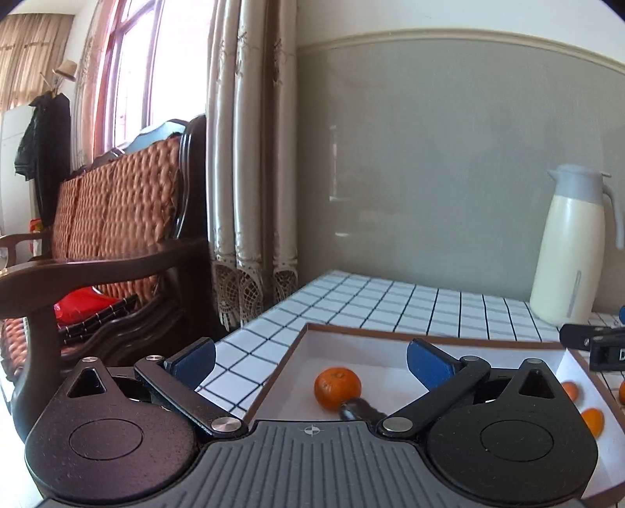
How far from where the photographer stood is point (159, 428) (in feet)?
0.178

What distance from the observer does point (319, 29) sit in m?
0.545

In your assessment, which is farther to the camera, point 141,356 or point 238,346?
point 141,356

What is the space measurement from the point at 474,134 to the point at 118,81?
196.5 cm

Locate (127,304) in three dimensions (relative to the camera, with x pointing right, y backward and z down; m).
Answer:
(-0.490, -0.661, 0.092)

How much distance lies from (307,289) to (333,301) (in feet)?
0.231

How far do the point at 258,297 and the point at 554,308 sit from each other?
1.928 ft

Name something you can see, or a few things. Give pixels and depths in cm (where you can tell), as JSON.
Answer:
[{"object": "orange tangerine", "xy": [337, 387], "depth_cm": 23.6}, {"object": "dark fruit", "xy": [358, 408]}, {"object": "wooden sofa", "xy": [113, 242], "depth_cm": 80.7}]

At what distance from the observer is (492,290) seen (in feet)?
1.694

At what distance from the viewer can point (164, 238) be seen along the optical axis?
0.669 m

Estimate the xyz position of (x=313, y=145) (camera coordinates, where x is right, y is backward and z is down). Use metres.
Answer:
(0.004, -0.632, -0.288)

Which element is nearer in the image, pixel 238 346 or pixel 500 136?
pixel 238 346

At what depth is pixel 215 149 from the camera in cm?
57.0

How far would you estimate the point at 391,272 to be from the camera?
61.6cm

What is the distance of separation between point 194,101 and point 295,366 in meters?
1.094

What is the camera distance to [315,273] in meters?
0.707

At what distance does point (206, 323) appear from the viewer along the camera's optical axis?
2.356ft

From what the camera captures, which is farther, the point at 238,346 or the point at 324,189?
the point at 324,189
